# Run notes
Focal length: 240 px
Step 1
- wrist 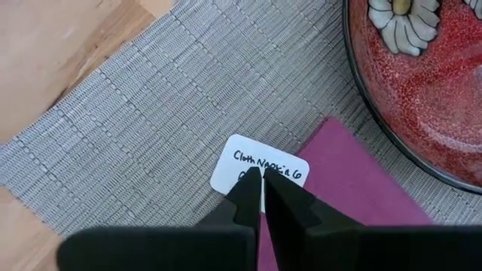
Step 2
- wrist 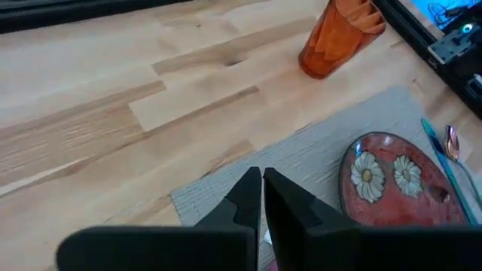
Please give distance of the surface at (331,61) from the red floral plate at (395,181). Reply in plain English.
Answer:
A straight line from the surface at (331,61) to the red floral plate at (395,181) would be 21.0 centimetres long.
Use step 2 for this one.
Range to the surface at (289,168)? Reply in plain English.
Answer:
The camera sees the surface at (289,168) at a depth of 33.3 centimetres.
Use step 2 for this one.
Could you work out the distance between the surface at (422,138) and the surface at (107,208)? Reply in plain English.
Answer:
The segment joining the surface at (422,138) and the surface at (107,208) has a length of 52.6 centimetres.
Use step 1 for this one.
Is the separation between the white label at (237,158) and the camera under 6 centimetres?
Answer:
No.
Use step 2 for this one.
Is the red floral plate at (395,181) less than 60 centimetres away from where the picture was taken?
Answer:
Yes.
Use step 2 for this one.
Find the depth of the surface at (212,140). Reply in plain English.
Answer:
The distance between the lens and the surface at (212,140) is 31.4 centimetres.
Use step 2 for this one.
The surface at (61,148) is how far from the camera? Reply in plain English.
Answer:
Seen from the camera, the surface at (61,148) lies at a depth of 25.4 centimetres.
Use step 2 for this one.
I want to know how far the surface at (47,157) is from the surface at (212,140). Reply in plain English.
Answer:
As the crow flies, the surface at (47,157) to the surface at (212,140) is 17.5 centimetres.
